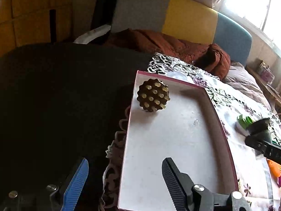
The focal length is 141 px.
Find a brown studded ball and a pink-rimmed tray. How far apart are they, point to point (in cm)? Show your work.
Brown studded ball: at (153, 95), depth ~ 25.0 cm
Pink-rimmed tray: at (216, 120), depth ~ 25.8 cm
Gap in the image plane ~ 15.3 cm
Depth gap = 25.8 - 25.0 = 0.8 cm
Straight-line distance = sqrt(gap in the image plane**2 + depth gap**2) = sqrt(15.3**2 + 0.8**2) = 15.3 cm
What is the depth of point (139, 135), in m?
0.237
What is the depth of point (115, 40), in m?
0.781
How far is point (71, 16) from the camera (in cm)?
101.3
